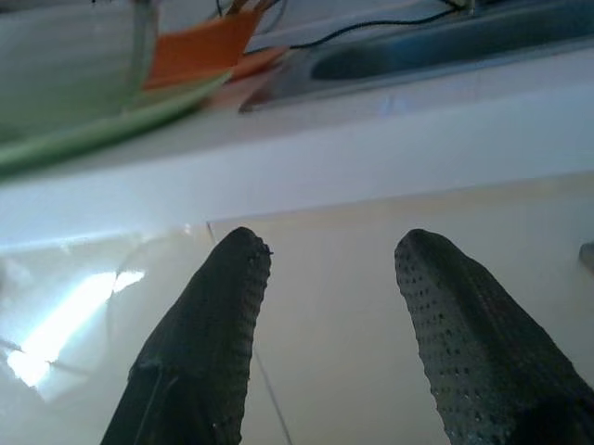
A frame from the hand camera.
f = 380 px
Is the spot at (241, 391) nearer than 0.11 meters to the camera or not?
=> yep
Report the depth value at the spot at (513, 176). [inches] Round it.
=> It's roughly 6 inches from the lens.
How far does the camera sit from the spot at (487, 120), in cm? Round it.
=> Roughly 15 centimeters from the viewpoint.
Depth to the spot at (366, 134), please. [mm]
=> The camera is 154 millimeters from the spot at (366, 134).
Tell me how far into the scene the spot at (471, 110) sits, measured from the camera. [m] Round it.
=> Estimated at 0.14 meters.
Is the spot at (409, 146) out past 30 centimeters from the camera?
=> nope
